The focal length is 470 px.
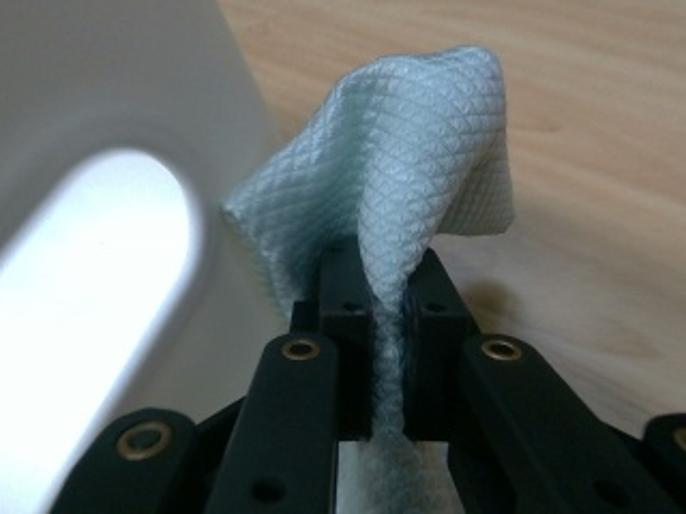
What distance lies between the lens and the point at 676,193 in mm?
154

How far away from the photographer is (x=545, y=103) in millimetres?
191

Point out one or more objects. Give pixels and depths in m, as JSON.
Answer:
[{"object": "pale blue-green cloth", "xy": [399, 204], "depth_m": 0.090}]

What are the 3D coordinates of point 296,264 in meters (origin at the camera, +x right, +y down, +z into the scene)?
(-0.011, 0.002, 0.106)

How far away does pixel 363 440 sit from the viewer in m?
0.084

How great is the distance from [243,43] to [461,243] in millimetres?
204

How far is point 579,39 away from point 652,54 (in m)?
0.030

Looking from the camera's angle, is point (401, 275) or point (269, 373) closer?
point (269, 373)

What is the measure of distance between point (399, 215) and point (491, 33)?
0.583 feet

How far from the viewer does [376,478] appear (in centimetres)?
8.5

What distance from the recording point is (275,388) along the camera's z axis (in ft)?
0.208

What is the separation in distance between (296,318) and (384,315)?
0.68 inches

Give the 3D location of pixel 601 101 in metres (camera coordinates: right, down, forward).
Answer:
(0.100, -0.060, 0.183)

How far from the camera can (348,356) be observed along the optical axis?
8.0 cm

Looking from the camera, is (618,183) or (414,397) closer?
(414,397)

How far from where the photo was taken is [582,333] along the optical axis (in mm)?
138

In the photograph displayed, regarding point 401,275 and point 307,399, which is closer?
point 307,399

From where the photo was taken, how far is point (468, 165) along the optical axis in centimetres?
9.3
